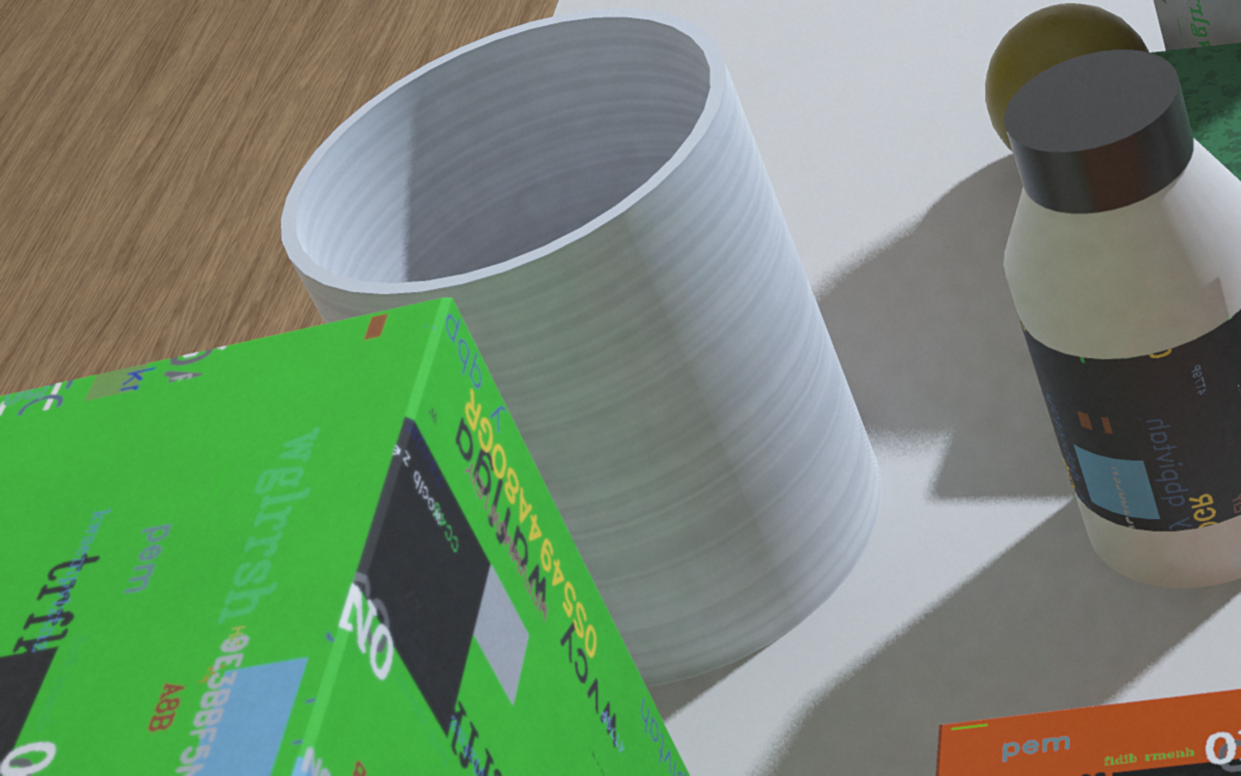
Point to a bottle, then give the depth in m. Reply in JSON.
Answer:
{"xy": [1132, 311], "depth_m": 0.386}

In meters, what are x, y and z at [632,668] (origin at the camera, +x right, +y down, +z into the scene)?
(0.002, 0.036, 0.286)

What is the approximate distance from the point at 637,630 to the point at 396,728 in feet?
0.75

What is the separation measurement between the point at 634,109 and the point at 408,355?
233 mm

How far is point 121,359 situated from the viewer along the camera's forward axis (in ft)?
7.15

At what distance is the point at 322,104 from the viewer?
245.5 centimetres

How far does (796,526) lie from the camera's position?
17.54 inches

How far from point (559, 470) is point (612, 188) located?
0.09m

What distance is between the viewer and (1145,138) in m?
0.38

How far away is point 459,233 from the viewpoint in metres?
0.48

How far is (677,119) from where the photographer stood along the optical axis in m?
0.47

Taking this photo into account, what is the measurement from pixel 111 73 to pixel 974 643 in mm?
2428

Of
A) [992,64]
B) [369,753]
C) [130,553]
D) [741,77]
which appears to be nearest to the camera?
[369,753]

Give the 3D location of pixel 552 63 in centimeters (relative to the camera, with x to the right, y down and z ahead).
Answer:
(-1.4, -6.7, 46.9)

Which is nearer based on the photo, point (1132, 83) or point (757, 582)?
point (1132, 83)

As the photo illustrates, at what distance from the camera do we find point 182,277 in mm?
2262

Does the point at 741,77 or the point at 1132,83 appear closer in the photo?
the point at 1132,83

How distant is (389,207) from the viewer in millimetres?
470
